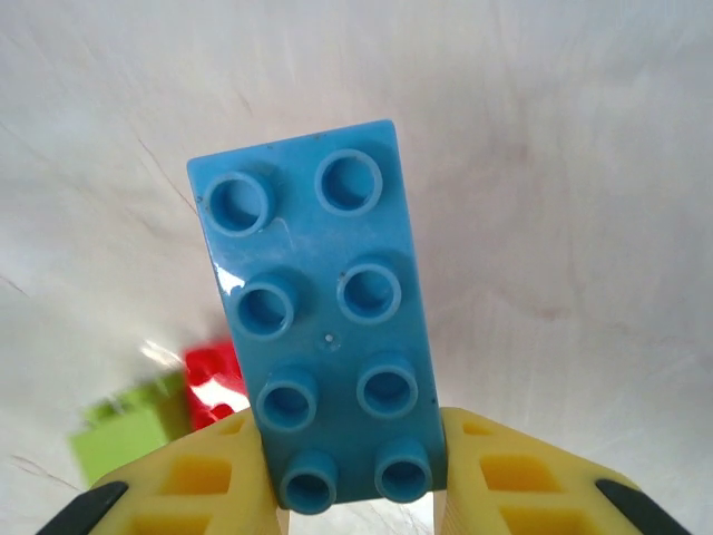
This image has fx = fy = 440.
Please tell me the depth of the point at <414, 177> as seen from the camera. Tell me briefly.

About 15.0 cm from the camera.

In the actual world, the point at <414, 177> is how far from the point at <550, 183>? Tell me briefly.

4.5 cm

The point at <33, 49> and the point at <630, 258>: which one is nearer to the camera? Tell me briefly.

That's the point at <630, 258>.

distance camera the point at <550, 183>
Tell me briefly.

It's roughly 14.4 cm from the lens.

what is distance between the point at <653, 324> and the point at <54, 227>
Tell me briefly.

21.7 cm

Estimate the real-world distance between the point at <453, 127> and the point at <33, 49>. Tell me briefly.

Around 16.0 cm, point to point.

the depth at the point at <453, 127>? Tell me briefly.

Around 14.7 cm.

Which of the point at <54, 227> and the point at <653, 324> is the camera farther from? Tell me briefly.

The point at <54, 227>, by depth.

